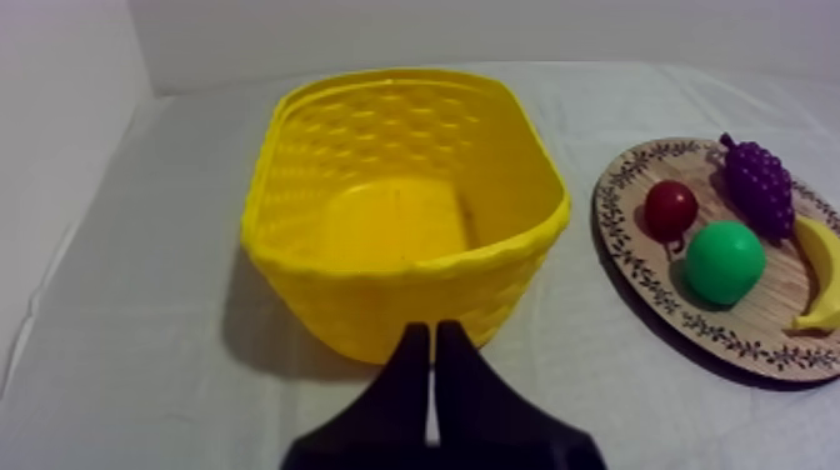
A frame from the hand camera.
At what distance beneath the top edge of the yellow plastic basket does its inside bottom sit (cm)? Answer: 11.2 centimetres
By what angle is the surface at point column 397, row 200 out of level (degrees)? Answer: 2°
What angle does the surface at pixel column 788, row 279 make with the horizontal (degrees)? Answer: 1°
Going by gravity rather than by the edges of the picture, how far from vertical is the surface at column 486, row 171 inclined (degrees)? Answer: 15°
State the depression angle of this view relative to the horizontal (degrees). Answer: 44°
